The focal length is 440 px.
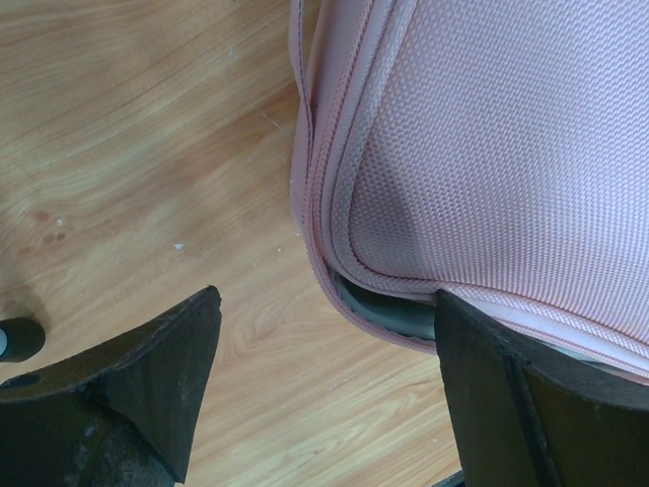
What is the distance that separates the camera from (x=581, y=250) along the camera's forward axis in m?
0.120

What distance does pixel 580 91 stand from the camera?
10.3 centimetres

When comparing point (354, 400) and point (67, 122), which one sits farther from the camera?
point (354, 400)

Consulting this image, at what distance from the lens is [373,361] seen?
25.2 centimetres

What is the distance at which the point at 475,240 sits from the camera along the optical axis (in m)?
0.115

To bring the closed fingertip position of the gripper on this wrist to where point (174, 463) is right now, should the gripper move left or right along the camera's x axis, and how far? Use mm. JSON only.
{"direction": "left", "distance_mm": 37}

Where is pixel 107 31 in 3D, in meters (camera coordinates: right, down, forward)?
(-0.085, -0.083, 0.171)

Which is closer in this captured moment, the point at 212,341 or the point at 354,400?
the point at 212,341

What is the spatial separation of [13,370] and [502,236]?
23.4 centimetres

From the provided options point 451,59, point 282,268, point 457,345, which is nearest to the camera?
point 451,59

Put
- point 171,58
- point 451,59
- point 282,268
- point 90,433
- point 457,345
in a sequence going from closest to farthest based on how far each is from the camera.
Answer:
point 90,433 < point 451,59 < point 457,345 < point 171,58 < point 282,268

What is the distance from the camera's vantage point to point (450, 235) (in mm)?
114

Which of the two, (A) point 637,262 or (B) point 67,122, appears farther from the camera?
(B) point 67,122

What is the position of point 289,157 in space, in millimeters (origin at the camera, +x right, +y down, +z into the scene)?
(-16, -39, 201)

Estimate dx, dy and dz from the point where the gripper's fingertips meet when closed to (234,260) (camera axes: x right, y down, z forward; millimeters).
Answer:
(-44, -11, 66)

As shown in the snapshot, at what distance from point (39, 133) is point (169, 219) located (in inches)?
2.42

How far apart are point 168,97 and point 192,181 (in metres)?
0.036

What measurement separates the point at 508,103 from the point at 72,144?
0.170m

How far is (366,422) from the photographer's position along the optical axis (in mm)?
268

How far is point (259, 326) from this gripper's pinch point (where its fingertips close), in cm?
9.2

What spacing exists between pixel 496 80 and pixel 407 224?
3.9 cm

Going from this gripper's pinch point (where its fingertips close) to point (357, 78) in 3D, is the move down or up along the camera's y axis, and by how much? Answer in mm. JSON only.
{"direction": "up", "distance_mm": 57}

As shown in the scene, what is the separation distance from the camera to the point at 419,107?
0.333 ft

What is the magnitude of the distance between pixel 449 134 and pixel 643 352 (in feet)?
0.364

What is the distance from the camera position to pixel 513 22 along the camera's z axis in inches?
3.75

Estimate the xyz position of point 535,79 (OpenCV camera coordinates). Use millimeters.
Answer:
(49, -38, 100)

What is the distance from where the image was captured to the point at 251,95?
0.619ft
